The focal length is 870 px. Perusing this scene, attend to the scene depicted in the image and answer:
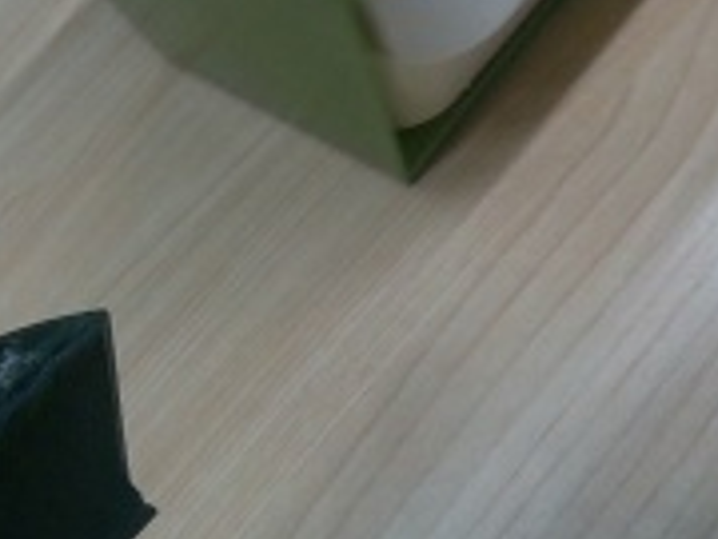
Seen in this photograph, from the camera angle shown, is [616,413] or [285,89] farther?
[285,89]

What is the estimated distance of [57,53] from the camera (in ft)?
1.025

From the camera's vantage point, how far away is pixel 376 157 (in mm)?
195

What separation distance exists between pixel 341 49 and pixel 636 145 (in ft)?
0.210

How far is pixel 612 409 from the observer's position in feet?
0.478

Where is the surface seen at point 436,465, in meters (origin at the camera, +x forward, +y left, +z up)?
(0.157, -0.015, -0.036)

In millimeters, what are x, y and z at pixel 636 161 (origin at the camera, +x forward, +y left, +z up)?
(170, -56, 22)

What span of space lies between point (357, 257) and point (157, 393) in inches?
2.20

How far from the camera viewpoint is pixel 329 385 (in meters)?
0.179

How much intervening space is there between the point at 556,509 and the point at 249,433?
7.0 cm

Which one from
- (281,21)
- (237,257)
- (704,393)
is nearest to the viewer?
(704,393)

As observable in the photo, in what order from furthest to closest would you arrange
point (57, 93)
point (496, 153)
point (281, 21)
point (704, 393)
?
1. point (57, 93)
2. point (496, 153)
3. point (281, 21)
4. point (704, 393)

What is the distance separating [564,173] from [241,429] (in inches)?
3.40

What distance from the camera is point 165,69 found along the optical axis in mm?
274

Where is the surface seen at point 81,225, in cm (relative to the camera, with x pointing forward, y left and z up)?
(25.2, 7.6, 1.2)

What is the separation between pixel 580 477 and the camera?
142 mm

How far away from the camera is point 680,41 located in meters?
0.181

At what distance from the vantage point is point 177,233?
9.02 inches

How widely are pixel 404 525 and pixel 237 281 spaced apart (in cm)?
7.9

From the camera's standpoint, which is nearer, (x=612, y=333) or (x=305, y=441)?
(x=612, y=333)

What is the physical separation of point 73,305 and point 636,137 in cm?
14.9

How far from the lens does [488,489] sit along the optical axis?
5.88 inches

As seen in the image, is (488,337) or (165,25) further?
(165,25)
